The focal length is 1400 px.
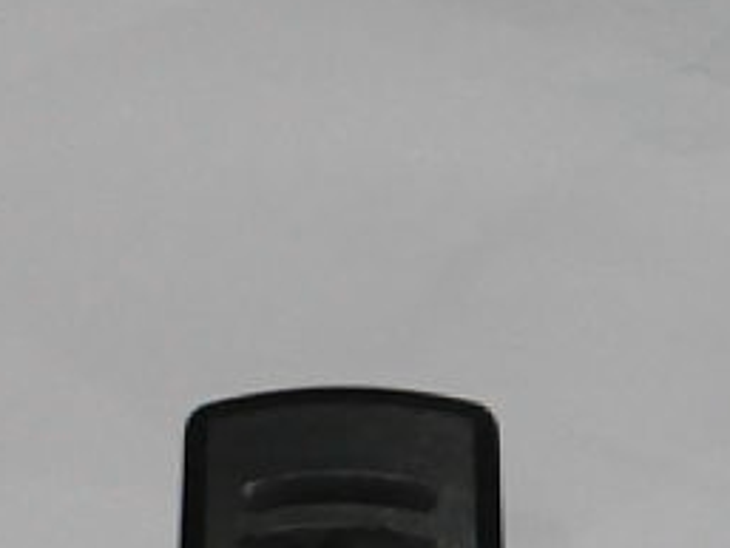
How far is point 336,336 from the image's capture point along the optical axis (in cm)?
22.0

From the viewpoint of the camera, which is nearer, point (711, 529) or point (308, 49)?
point (711, 529)

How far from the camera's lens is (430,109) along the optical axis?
236 mm

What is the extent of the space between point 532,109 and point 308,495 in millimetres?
107

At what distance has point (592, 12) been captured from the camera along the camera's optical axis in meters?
0.242

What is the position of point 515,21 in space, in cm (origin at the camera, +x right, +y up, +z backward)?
(2.6, 4.3, -24.2)

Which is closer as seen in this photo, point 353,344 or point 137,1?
point 353,344

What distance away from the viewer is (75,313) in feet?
0.738

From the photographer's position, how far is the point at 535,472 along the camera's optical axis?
0.688ft

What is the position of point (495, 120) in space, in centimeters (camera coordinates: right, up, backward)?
(2.2, 2.5, -23.5)

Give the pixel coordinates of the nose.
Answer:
[342, 523]

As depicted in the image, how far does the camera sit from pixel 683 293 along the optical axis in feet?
0.721

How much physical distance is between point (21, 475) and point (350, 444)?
86 millimetres

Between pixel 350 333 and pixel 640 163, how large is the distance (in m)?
0.055

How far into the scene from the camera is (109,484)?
213 millimetres

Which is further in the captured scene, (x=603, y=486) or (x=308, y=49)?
(x=308, y=49)

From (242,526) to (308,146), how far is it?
3.87 inches

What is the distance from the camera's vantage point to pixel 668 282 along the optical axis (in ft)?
0.724
